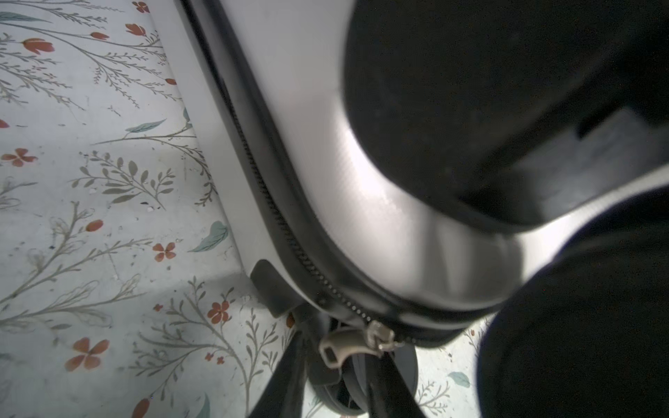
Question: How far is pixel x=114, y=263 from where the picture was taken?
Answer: Estimated at 13.4 cm.

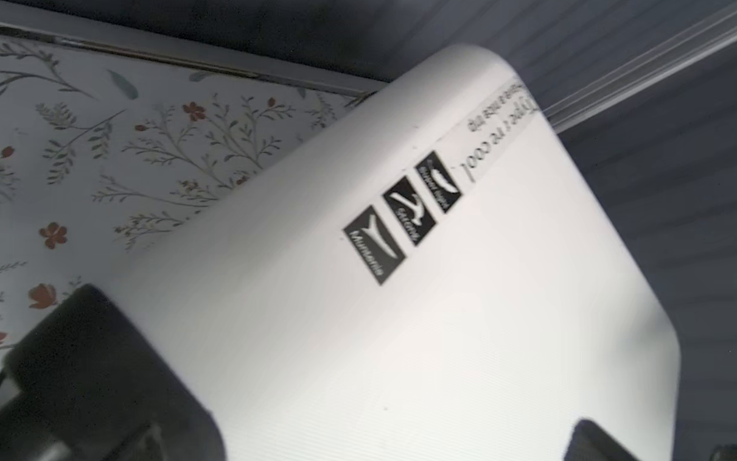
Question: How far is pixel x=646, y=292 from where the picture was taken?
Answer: Estimated at 32.0 cm.

